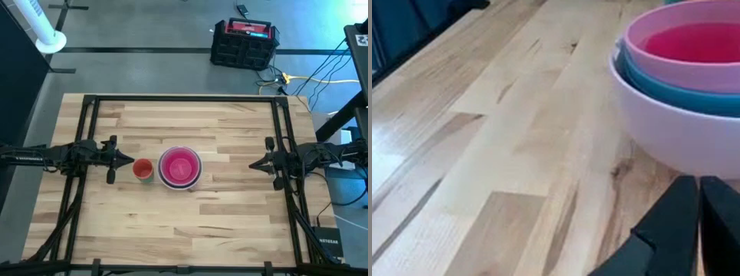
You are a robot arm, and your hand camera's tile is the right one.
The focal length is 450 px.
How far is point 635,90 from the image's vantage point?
0.306 meters

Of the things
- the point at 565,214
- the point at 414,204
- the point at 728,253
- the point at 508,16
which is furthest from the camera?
the point at 508,16

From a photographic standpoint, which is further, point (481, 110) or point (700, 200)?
point (481, 110)

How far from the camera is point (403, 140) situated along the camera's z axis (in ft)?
1.468

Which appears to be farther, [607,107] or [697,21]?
[607,107]

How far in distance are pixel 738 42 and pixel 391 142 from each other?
1.066 feet

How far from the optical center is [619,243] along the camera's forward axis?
31.9cm

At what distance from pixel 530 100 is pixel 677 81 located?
22.4cm

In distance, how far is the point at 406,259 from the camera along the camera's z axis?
33.3 centimetres

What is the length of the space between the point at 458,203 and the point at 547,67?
23.1 centimetres

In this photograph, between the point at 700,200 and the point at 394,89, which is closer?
the point at 700,200

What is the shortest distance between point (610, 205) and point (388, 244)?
15.6cm

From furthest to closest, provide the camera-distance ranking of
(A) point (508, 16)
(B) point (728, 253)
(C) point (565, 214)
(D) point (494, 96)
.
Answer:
(A) point (508, 16), (D) point (494, 96), (C) point (565, 214), (B) point (728, 253)

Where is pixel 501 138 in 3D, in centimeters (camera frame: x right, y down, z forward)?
(-4.7, 0.0, 43.6)

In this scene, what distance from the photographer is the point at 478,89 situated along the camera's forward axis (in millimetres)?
515

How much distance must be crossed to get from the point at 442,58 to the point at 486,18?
0.134 metres

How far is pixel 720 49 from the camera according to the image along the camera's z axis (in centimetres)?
38.9

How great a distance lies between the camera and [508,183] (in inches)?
15.13

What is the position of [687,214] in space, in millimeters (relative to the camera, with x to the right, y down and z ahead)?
(24, 14, 79)

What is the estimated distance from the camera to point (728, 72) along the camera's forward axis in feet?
0.888

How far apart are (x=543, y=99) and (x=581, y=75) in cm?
6.2

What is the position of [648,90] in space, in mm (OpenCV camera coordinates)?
(66, -34, 314)

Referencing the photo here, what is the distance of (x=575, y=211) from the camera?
1.149ft
